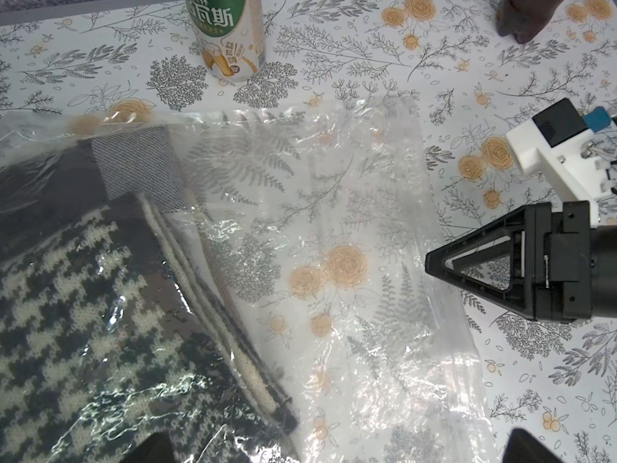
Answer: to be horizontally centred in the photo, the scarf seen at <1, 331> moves right.
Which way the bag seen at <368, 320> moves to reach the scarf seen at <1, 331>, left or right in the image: left.
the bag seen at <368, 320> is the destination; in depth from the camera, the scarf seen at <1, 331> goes farther
